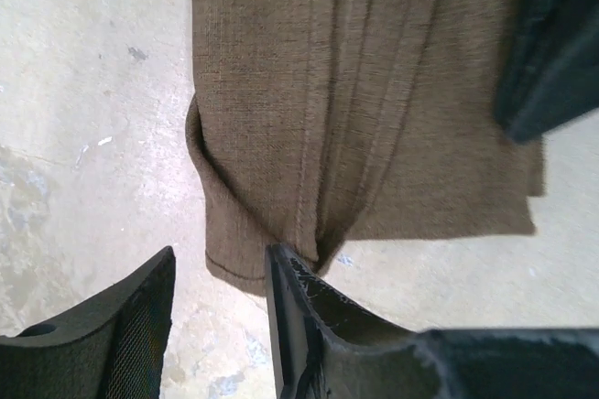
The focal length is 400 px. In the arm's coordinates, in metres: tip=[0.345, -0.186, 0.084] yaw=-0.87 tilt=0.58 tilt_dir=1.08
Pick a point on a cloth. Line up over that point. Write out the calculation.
Cloth: pixel (350, 146)
Going straight down, the gripper lands at: (259, 201)
Gap right in the picture ≈ 0.043 m
Gap up in the picture ≈ 0.031 m
Picture right, in the arm's axes = (cos(yaw), sin(yaw)) = (cos(-0.87), sin(-0.87)) = (0.645, -0.764)
Picture up, in the arm's axes = (-sin(yaw), cos(yaw)) = (0.764, 0.645)
Move = gap right * picture right + gap up * picture up = 0.043 * (0.645, -0.764) + 0.031 * (0.764, 0.645) = (0.051, -0.013) m
Target = tip + move = (0.345, -0.186) + (0.051, -0.013) = (0.396, -0.199) m
Distance to move = sqrt(0.051^2 + (-0.013)^2) = 0.053 m
Already lined up (within 0.02 m)? 0.053 >= 0.02, so no
